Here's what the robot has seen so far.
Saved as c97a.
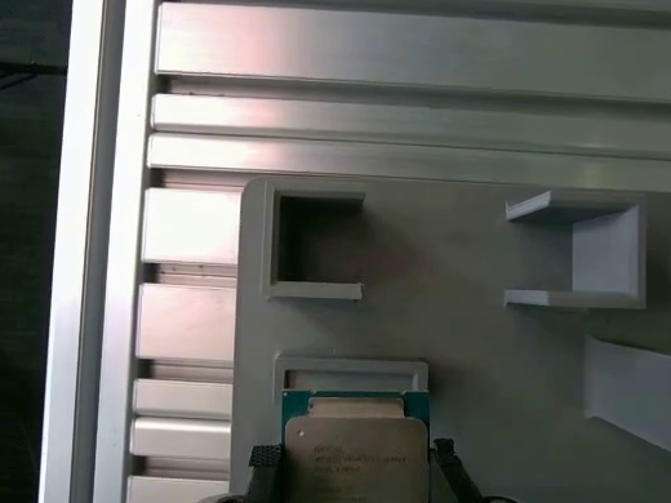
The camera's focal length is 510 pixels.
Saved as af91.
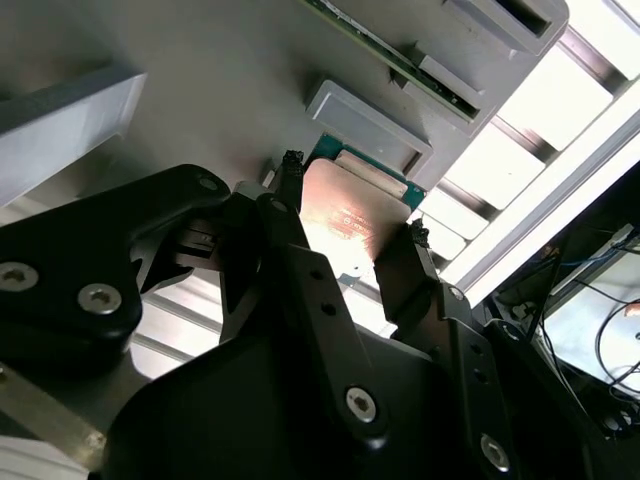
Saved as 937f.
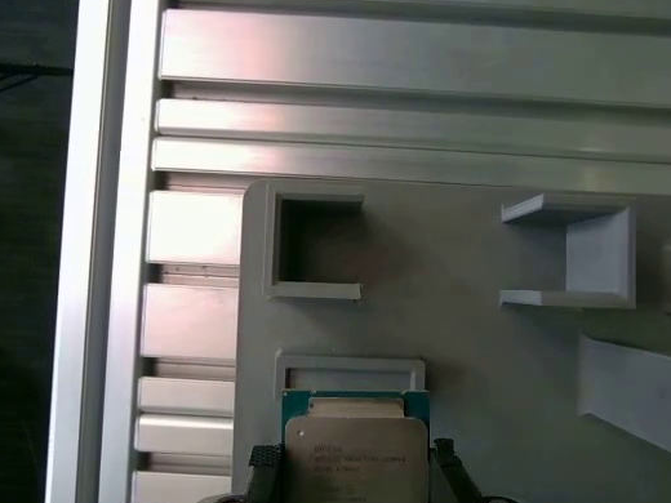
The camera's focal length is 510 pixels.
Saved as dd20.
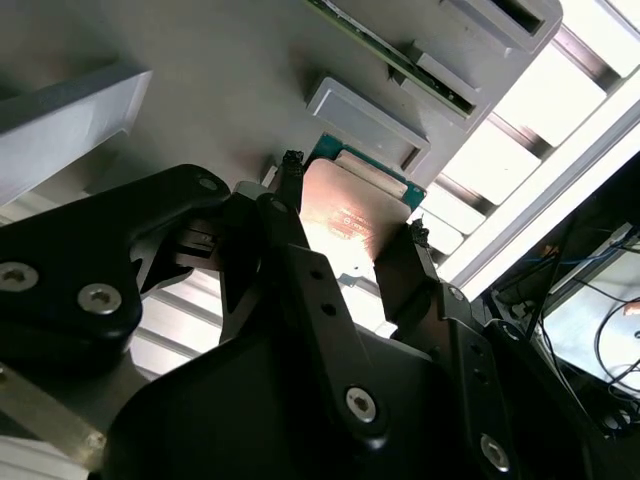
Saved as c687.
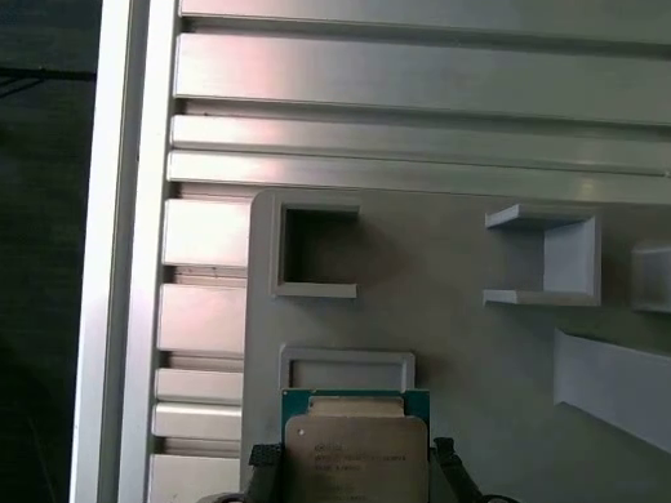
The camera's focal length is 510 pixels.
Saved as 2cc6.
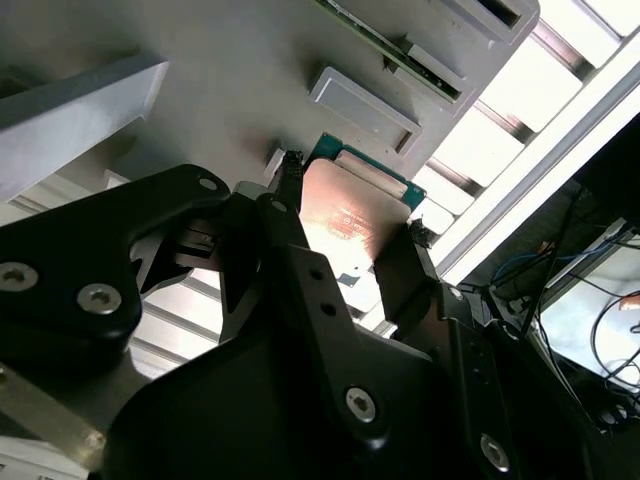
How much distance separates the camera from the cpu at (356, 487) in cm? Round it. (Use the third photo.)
15
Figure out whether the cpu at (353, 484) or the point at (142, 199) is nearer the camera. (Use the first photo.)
cpu at (353, 484)
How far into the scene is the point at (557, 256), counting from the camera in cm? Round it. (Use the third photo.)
21
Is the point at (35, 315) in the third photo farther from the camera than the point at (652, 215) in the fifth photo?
yes
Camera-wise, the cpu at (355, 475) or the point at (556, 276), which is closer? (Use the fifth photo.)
cpu at (355, 475)
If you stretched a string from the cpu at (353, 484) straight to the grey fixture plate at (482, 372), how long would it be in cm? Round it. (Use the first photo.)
8
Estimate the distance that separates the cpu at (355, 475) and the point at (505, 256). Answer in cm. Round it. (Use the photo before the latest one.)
13
